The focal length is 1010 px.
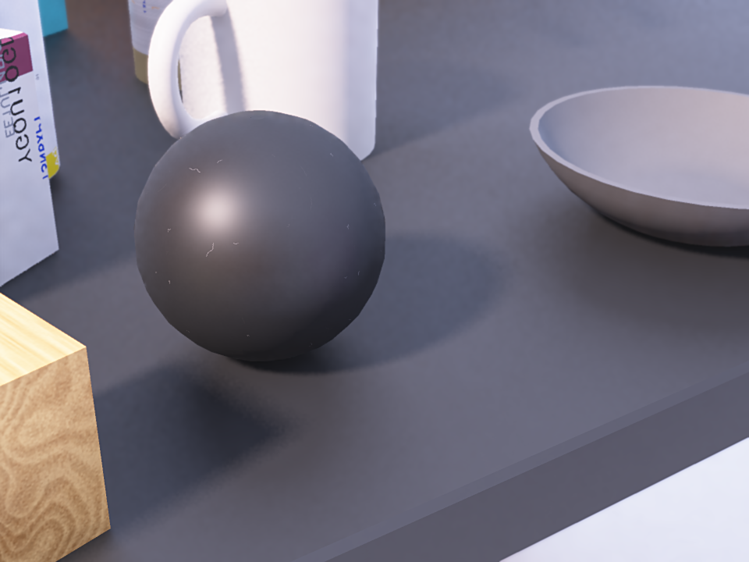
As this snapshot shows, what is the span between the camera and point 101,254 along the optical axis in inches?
13.08

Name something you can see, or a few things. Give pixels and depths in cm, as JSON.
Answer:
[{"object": "mug", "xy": [268, 63], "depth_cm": 37.2}]

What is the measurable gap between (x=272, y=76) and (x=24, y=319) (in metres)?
0.192

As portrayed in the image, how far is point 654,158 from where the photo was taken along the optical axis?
0.403 m

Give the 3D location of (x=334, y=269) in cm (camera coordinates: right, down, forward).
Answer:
(-1.0, -0.3, 24.6)

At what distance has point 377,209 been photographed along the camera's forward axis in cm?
26.0

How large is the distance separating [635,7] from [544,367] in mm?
450

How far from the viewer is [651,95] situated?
41.1 centimetres

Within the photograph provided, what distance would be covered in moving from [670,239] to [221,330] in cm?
16.6

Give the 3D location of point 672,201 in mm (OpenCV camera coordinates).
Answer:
(92, -24, 311)

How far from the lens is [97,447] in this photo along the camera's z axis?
0.207 m

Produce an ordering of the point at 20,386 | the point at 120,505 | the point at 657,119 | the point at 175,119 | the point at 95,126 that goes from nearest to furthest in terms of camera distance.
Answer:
the point at 20,386, the point at 120,505, the point at 175,119, the point at 657,119, the point at 95,126

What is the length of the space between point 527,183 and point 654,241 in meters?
0.062

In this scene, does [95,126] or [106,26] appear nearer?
[95,126]

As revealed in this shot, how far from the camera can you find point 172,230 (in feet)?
0.796

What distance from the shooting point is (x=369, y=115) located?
1.341 feet

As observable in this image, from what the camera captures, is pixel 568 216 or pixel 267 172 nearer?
pixel 267 172

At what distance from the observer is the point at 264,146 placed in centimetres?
24.4
